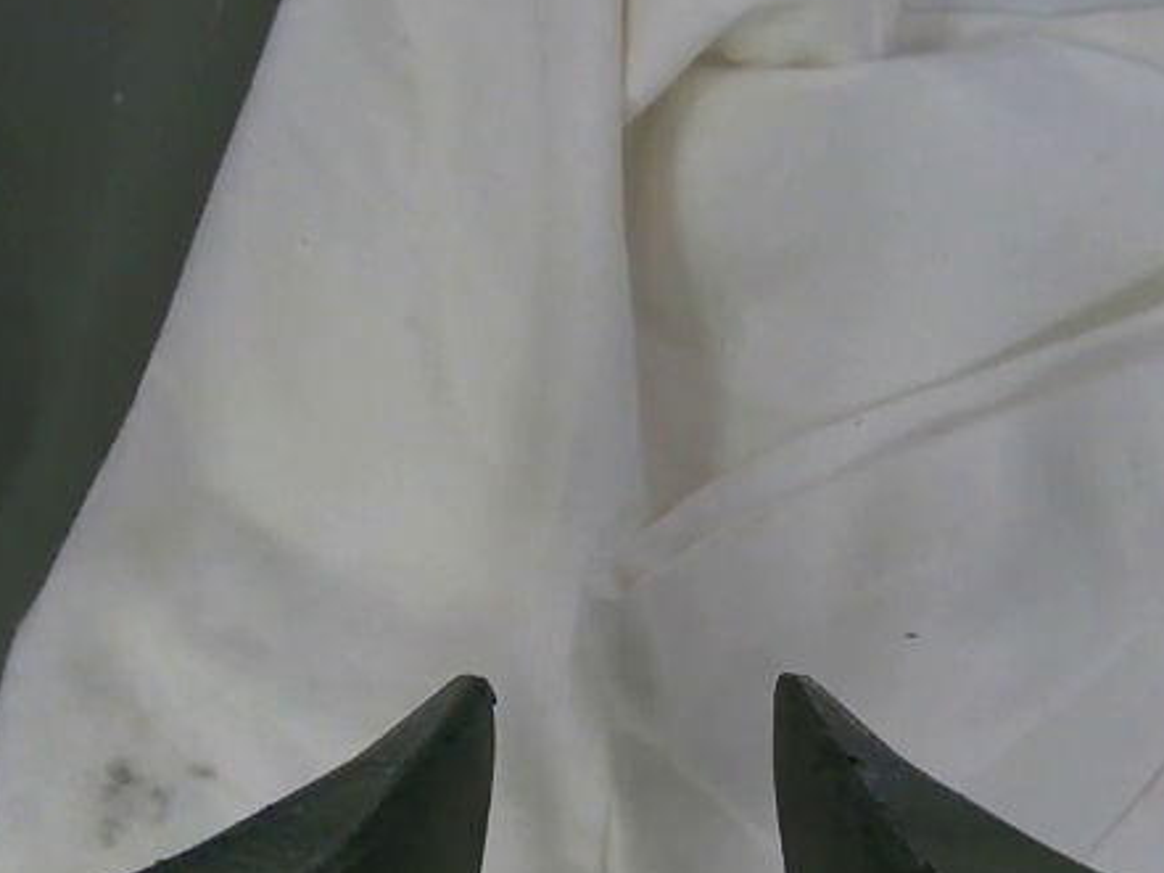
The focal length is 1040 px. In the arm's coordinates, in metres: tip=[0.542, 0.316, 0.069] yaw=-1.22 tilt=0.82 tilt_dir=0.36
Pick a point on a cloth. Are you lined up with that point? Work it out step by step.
Cloth: at (959, 317)
Spot straight below the gripper: (634, 671)
Offset right in the image ≈ 0.054 m
Offset up in the image ≈ 0.059 m
Image right, in the arm's axes = (cos(yaw), sin(yaw)) = (cos(-1.22), sin(-1.22)) = (0.344, -0.939)
Image up, in the arm's axes = (-sin(yaw), cos(yaw)) = (0.939, 0.344)
Move = offset right · image right + offset up · image up = 0.054 · (0.344, -0.939) + 0.059 · (0.939, 0.344) = (0.074, -0.030) m
Goal = tip + move = (0.542, 0.316) + (0.074, -0.030) = (0.616, 0.286) m
Distance to move = √(0.074² + (-0.030)²) = 0.080 m
Lined up (within 0.02 m)? 0.080 ≥ 0.02, so no
